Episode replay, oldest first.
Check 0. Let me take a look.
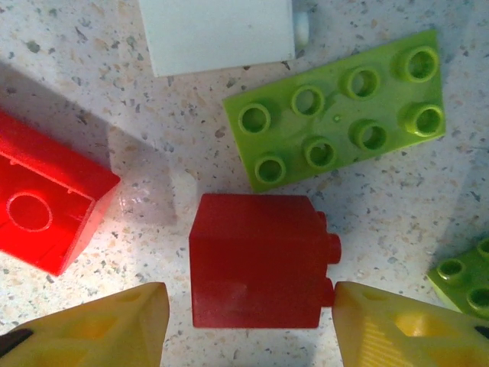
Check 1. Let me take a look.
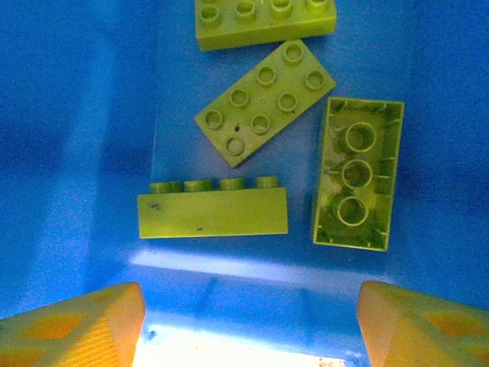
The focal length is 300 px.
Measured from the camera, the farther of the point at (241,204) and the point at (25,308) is the point at (241,204).
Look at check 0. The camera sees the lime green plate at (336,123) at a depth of 90 millimetres.
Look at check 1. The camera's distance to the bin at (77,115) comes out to 106 millimetres.
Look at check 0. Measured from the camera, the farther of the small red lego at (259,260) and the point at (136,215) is the point at (136,215).
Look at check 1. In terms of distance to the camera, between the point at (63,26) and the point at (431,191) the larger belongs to the point at (431,191).
